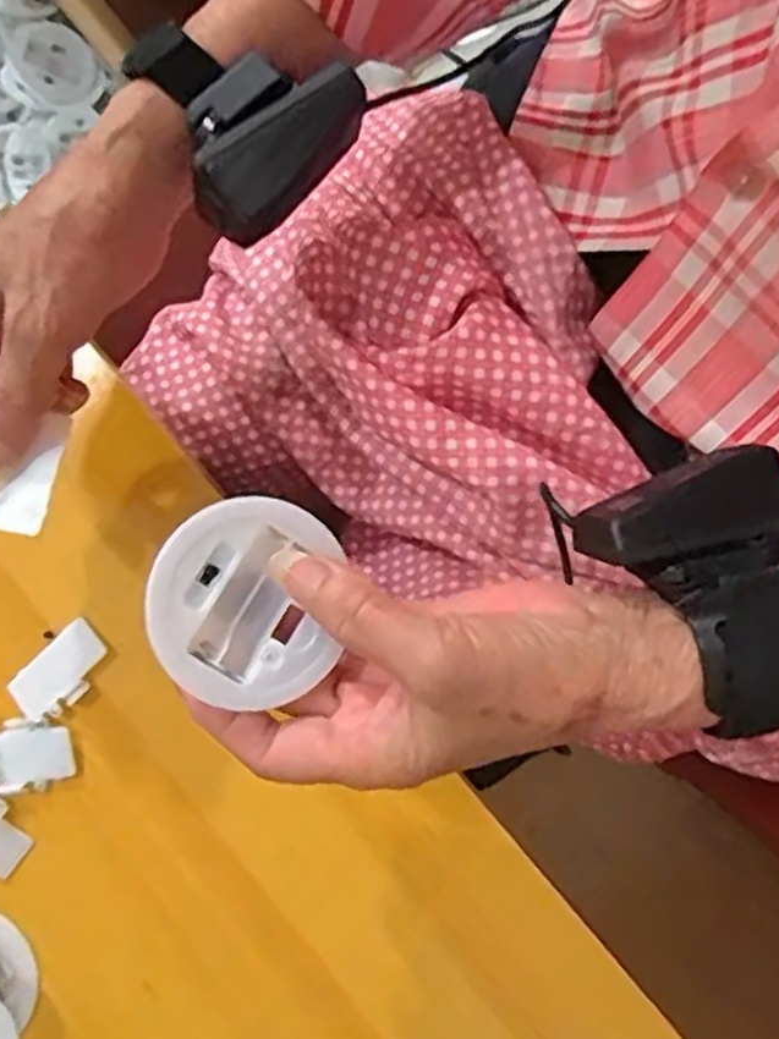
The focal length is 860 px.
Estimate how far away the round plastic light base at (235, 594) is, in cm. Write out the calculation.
Endpoints: (249, 495), (250, 713)
True size ~ 7.2 cm
Size in the image = sqrt((250 - 249)**2 + (713 - 495)**2) = 218 px
Depth = focal length * true size / size in the image = 860 * 7.2 / 218 = 28.4 cm
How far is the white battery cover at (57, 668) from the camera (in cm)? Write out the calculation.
Endpoints: (20, 712), (98, 635)
True size ~ 5.0 cm
Size in the image = sqrt((98 - 20)**2 + (712 - 635)**2) = 110 px
Depth = focal length * true size / size in the image = 860 * 5.0 / 110 = 39.1 cm
